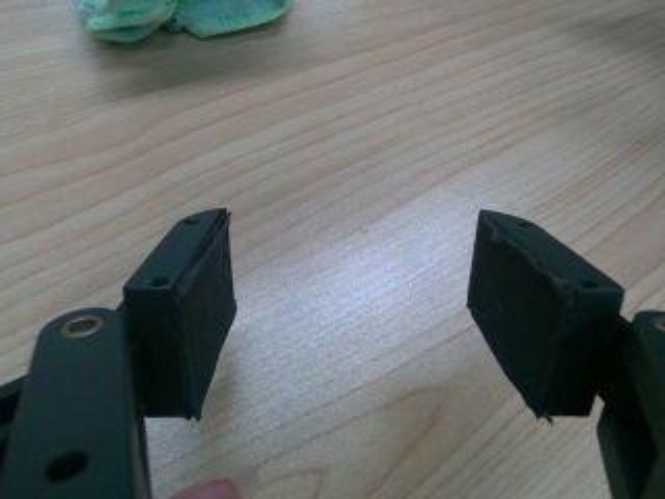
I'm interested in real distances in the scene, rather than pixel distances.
**Straight-line distance, pixel (522, 385) to pixel (377, 121)?**
The distance is about 4.8 inches.

**how much farther is pixel (377, 121) compared to pixel (402, 252)**
Roughly 1.2 inches farther from the camera.

**What distance separates pixel (408, 421) from the camera?**
That's 4.6 inches.

**need distance pixel (408, 421) to pixel (370, 287)**
My estimate is 1.5 inches.

**What's the range from the camera to pixel (518, 279)?**
Depth: 3.3 inches.

